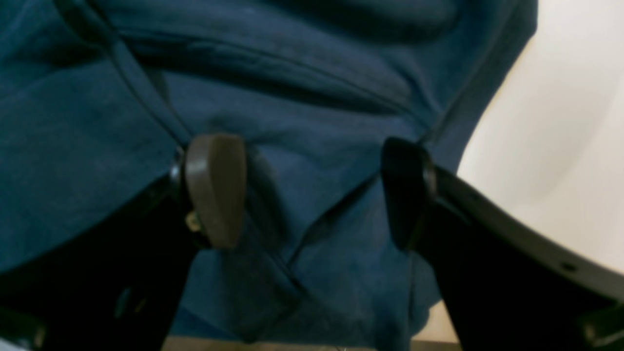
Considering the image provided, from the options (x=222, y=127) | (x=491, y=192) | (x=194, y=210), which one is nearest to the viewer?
(x=194, y=210)

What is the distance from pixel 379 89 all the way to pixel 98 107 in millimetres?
105

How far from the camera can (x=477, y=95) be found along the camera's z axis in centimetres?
11.8

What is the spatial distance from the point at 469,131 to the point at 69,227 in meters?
0.174

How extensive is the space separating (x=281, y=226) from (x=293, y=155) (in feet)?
0.101

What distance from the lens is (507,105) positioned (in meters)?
0.132

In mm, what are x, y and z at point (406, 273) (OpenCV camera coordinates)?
(45, 46, 127)

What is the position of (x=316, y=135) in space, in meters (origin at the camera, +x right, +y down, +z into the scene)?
(0.002, -0.017, 0.109)

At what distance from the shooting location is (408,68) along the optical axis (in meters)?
0.108

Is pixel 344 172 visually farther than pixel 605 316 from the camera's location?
Yes

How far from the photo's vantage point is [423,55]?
0.110 meters

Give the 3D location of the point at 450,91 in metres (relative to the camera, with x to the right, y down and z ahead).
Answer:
(0.057, -0.035, 0.110)

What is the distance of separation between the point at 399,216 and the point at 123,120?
0.343 ft

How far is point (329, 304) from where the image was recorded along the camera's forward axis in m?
0.125

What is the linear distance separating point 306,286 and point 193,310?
4.9 cm

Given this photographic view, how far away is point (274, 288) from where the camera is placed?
4.69 inches

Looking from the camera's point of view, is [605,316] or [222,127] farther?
[222,127]

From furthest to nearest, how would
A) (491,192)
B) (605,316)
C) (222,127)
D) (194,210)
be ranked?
(491,192), (222,127), (194,210), (605,316)

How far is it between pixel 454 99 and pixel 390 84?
2.8 cm

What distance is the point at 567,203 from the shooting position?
15.4 cm

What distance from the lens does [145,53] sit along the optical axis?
3.70 inches

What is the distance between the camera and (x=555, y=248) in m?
0.054

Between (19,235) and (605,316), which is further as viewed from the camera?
(19,235)
